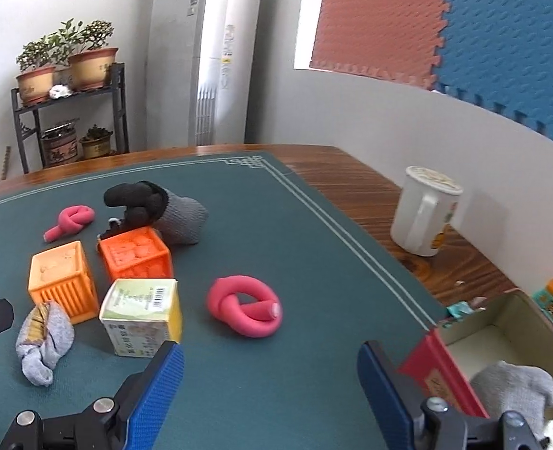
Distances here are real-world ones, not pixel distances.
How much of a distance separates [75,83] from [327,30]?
1.155m

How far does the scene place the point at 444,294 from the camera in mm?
302

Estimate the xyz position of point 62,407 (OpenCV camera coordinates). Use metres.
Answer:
(-0.156, 0.124, 0.140)

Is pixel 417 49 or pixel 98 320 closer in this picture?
pixel 98 320

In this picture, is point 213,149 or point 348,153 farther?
point 348,153

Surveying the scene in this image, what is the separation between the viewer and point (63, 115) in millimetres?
1279

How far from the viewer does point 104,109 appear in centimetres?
136.1

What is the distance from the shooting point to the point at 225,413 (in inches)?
6.47

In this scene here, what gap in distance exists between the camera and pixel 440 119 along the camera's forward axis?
47.5 cm

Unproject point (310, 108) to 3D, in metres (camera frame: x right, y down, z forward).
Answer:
(0.117, -0.407, 0.965)

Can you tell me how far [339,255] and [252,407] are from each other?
0.686 feet

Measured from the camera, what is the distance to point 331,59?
83.0 centimetres

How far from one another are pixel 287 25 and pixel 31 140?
1.505 metres

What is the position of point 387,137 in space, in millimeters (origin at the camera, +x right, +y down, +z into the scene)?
(253, -208, 626)

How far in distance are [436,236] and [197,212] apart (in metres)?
0.300

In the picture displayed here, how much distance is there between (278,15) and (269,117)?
536 mm

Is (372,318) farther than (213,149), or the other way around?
(213,149)

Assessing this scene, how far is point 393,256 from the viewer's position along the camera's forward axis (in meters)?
0.349

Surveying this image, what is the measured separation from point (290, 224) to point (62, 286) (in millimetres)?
282

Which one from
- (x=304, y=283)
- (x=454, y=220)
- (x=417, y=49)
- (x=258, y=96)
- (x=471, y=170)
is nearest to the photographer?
(x=304, y=283)

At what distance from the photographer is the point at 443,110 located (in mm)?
463

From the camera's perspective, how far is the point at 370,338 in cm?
23.4

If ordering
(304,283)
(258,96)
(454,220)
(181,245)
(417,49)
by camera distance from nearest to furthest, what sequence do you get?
(304,283) < (181,245) < (454,220) < (417,49) < (258,96)
